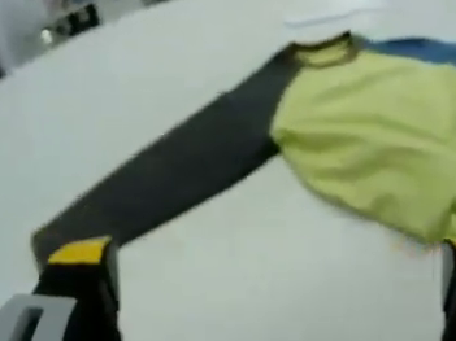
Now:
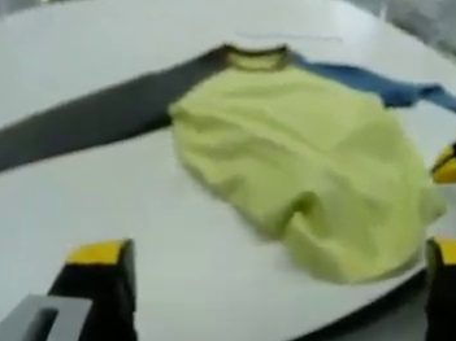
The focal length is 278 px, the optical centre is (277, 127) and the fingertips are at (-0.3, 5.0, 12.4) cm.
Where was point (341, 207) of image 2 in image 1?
out of view
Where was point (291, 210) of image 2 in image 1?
[448, 214]
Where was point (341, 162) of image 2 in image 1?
out of view
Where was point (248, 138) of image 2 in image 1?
[376, 147]
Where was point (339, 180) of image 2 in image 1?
out of view
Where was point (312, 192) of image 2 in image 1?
out of view
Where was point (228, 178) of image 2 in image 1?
[374, 198]
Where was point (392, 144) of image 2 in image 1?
out of view
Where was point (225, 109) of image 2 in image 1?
[331, 119]
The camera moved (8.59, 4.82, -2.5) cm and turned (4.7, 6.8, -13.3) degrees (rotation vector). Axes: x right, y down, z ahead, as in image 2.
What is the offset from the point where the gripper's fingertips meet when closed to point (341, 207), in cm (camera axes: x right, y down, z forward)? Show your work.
Match in image 1: out of view, so can't triangulate
Estimated depth ≈ 24.5 cm
Right of the camera ≈ 5.9 cm
Down from the camera ≈ 7.4 cm
Offset = (right, down, depth) − fingertips = (5.9, 7.4, 24.5) − (-0.3, 5.0, 12.4) = (6.2, 2.4, 12.1) cm
Would closing now pinch that exact spot? no
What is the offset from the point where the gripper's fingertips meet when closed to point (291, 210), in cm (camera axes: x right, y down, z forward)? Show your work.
Match in image 1: (448, 214)
Lens distortion: too large to triangulate
Estimated depth ≈ 22.4 cm
Right of the camera ≈ 1.2 cm
Down from the camera ≈ 7.0 cm
Offset = (right, down, depth) − fingertips = (1.2, 7.0, 22.4) − (-0.3, 5.0, 12.4) = (1.5, 2.0, 10.0) cm
Would closing now pinch that exact spot? no
